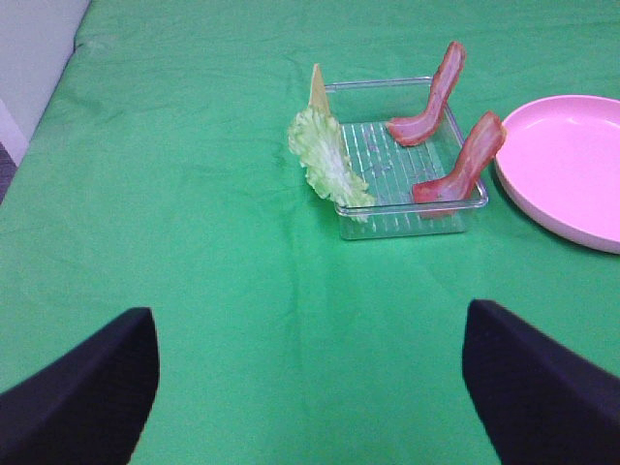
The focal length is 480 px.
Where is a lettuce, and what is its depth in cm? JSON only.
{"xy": [315, 136], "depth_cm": 43.8}
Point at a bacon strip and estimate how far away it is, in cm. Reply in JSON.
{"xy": [410, 131], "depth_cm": 53.9}
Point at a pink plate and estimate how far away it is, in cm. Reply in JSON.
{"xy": [558, 157], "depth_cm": 51.0}
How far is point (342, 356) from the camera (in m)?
0.374
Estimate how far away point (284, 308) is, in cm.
40.3
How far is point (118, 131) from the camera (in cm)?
56.1
